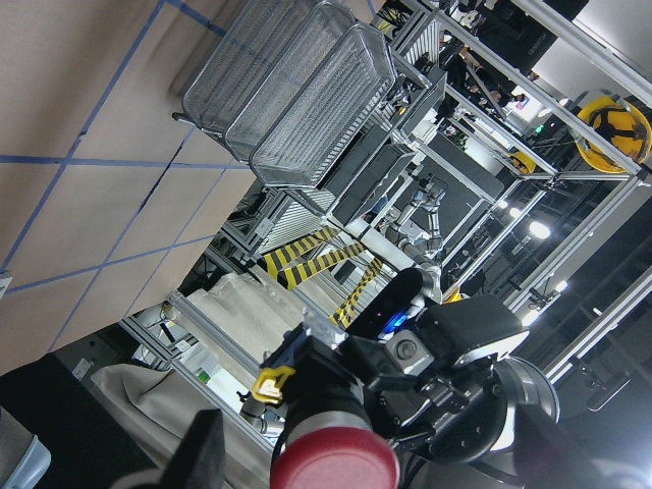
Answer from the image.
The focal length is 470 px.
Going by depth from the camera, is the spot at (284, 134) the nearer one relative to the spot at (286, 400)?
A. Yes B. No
B
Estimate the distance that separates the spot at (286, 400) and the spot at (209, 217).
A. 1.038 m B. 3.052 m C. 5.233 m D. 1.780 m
A
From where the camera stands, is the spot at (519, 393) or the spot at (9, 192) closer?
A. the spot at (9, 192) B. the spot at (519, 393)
B
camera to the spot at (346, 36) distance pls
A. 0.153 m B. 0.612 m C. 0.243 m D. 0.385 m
B
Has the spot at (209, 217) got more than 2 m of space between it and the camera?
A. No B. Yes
A
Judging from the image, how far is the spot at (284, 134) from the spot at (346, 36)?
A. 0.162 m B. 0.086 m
A
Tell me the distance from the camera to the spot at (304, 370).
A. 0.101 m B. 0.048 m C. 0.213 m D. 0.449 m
C
